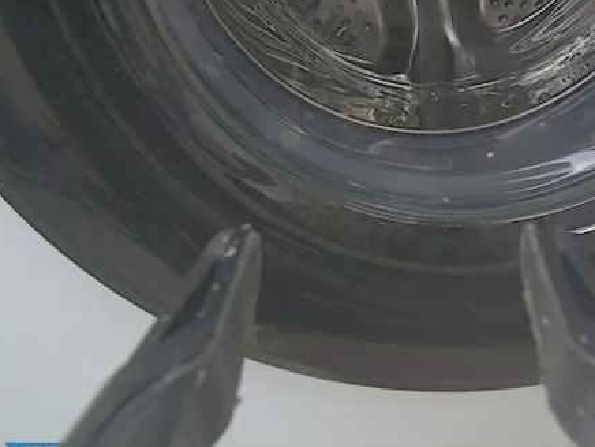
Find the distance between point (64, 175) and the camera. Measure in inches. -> 13.0 in
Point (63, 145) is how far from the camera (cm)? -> 32.3 cm
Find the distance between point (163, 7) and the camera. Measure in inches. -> 13.0 in
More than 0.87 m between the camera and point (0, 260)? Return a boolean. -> False
